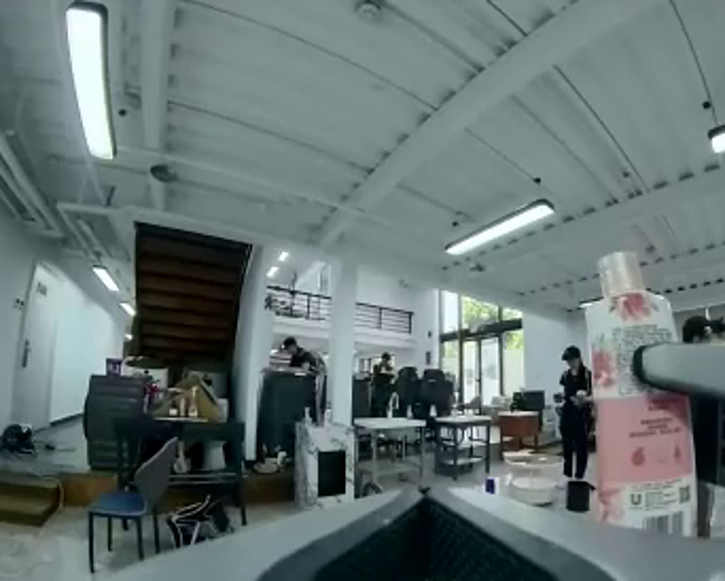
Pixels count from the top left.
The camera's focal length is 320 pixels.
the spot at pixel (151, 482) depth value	4.8 ft
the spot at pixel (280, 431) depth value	10.3 ft
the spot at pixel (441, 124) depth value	6.3 ft
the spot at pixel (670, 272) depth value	10.9 ft
